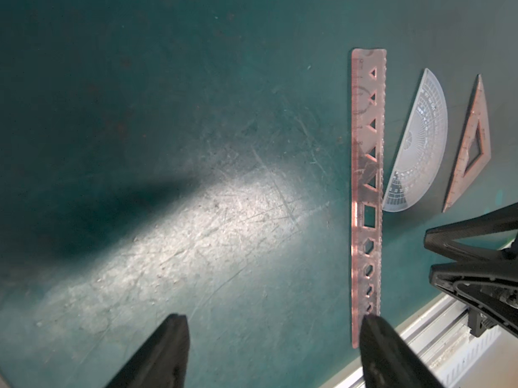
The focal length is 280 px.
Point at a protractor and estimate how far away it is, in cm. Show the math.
Pixel: (419, 147)
Endpoints: (403, 210), (440, 86)
Apparent size = √((440 − 403)² + (210 − 86)²) = 129 px
Actual size ≈ 9.8 cm
Depth = focal length × actual size / apparent size = 280 × 9.8 / 129 = 21.3 cm
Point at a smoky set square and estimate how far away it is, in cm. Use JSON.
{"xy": [471, 142], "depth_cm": 26.5}
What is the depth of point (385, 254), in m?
0.226
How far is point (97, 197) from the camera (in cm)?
11.7
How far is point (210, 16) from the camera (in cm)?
12.7
